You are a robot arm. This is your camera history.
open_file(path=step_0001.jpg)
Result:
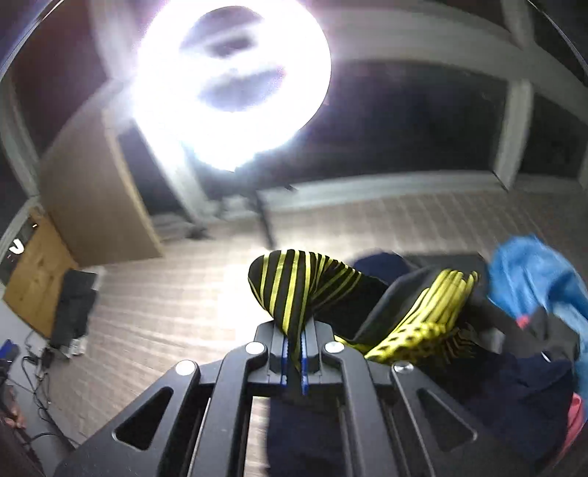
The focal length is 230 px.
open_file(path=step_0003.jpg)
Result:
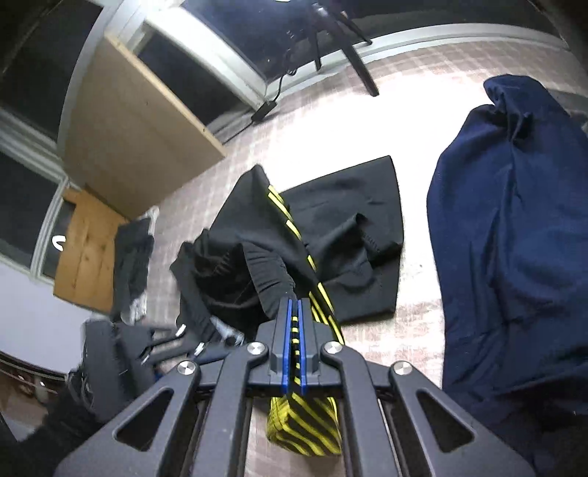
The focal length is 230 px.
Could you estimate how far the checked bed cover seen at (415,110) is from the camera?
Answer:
I'd estimate 0.217 m.
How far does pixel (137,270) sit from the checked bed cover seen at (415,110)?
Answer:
Approximately 0.635 m.
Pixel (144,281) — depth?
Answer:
The depth is 0.462 m.
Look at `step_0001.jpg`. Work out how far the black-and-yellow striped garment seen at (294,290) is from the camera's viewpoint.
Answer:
It's 0.100 m away.
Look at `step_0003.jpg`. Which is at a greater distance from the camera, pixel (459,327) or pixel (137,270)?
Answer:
Pixel (137,270).
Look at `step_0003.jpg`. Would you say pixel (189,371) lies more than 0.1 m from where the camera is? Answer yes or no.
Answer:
No.
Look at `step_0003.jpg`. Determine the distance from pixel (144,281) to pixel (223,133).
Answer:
About 0.410 m.
